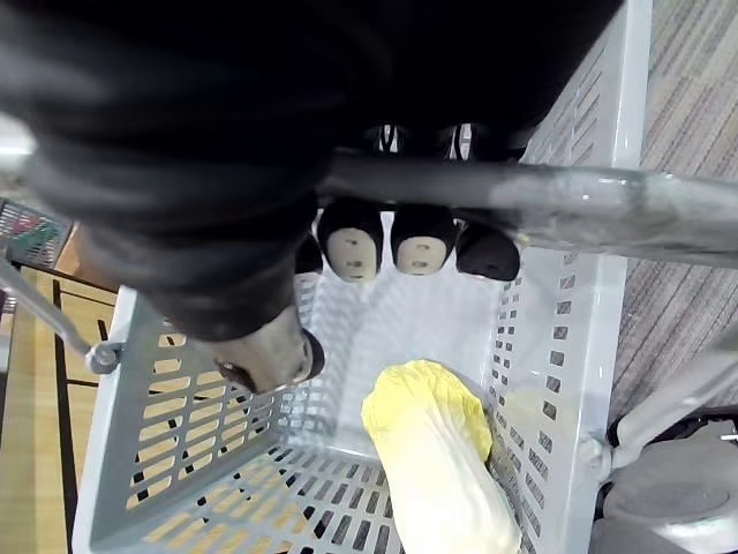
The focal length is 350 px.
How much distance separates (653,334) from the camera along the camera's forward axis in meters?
0.486

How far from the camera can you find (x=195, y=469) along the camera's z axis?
25.4cm

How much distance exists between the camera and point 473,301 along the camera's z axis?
1.135 feet

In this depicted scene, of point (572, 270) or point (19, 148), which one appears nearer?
point (19, 148)

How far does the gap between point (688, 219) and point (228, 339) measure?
0.098 m

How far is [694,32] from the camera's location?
56.7 centimetres

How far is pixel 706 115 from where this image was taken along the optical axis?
1.716ft

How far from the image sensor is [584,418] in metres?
0.147

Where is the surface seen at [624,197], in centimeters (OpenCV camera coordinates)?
(5.4, -1.9, 7.1)

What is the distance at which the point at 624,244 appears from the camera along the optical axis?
0.080 metres

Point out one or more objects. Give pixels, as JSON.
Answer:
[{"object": "cabbage", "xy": [437, 462]}]

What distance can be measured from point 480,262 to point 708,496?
0.932 ft

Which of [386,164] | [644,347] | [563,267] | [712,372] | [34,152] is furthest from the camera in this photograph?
[644,347]

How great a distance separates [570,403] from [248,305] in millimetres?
154

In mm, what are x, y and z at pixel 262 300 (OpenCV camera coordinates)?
(-19, 2, 68)

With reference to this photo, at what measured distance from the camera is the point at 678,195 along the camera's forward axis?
0.227ft

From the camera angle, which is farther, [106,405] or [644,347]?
[644,347]

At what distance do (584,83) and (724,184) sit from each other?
147 millimetres
